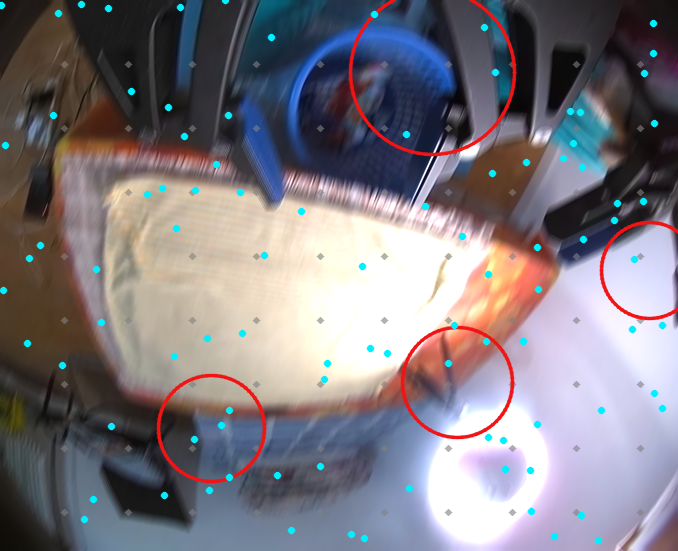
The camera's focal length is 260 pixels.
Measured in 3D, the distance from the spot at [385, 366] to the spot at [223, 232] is 17.6 in.
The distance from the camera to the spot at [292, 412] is 24.5 in.
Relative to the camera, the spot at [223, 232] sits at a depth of 10.7 in.
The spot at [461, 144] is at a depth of 2.8 in.
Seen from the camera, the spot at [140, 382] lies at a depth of 15.5 in.
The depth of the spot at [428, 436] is 40.5 in.
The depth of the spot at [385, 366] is 21.7 in.
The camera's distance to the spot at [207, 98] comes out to 2.0 in.
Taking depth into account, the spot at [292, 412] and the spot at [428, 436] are 31.7 in apart.
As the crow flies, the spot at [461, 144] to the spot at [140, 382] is 25.2 in.
